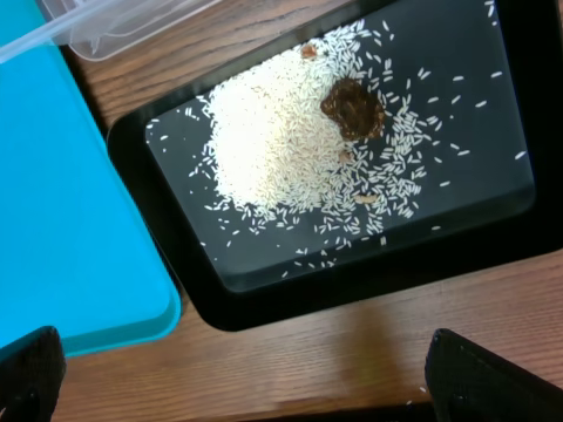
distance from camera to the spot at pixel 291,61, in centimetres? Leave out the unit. 25.4
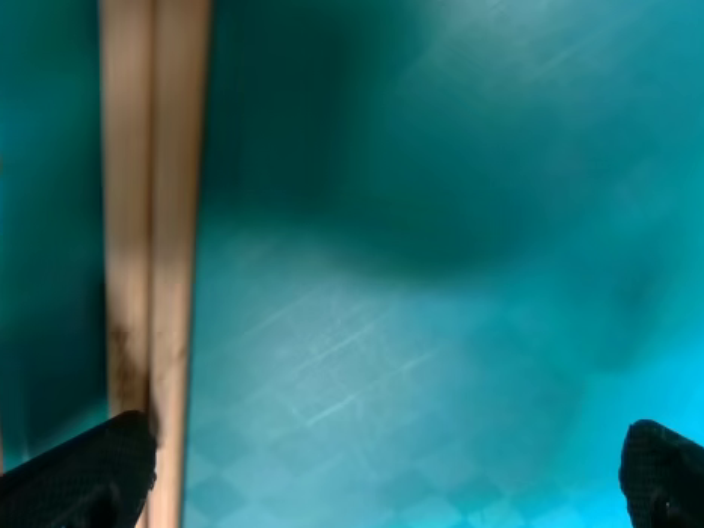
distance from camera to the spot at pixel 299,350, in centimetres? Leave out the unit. 10.3
